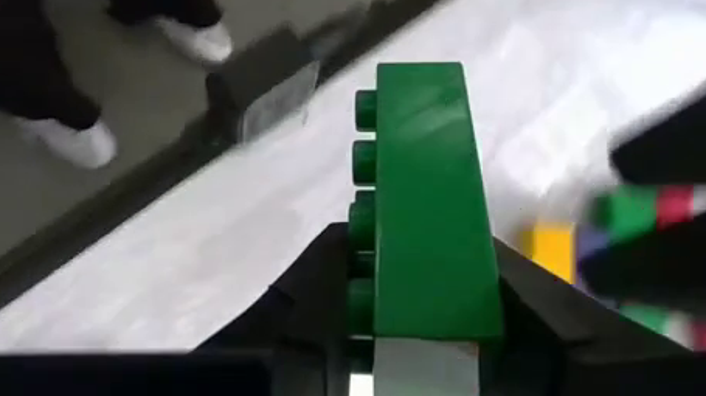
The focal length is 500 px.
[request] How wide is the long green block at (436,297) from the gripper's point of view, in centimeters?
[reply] Roughly 1.9 cm.
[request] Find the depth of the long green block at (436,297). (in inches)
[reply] Roughly 3.0 in.
